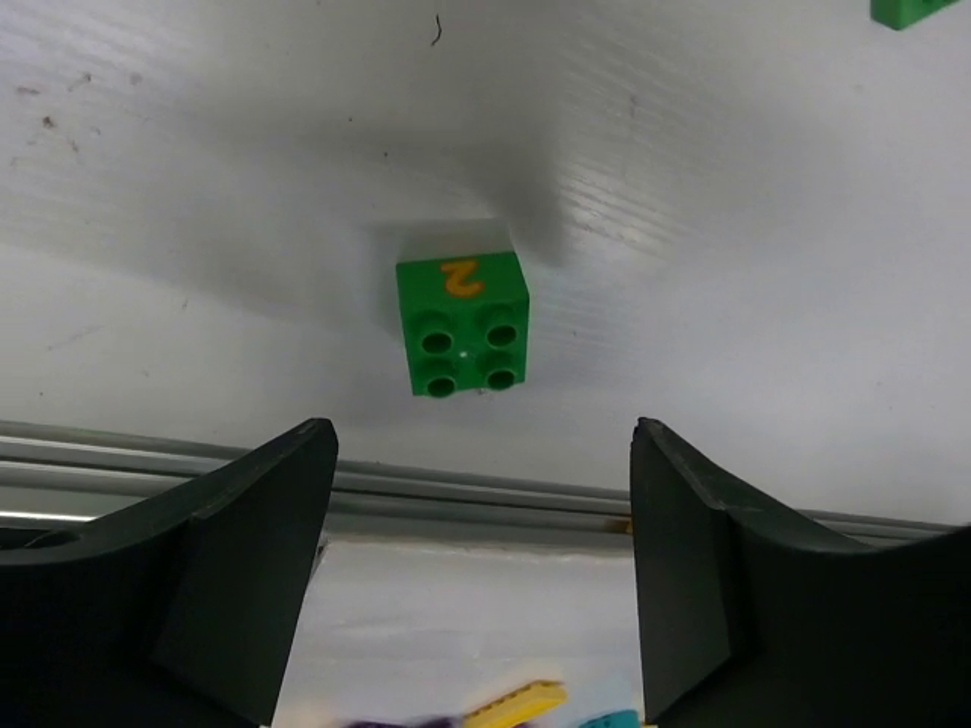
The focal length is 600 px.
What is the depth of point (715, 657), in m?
0.08
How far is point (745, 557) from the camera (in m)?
0.07
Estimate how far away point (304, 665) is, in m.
0.33
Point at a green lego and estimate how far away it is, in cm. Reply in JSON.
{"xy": [463, 307], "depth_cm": 14.4}
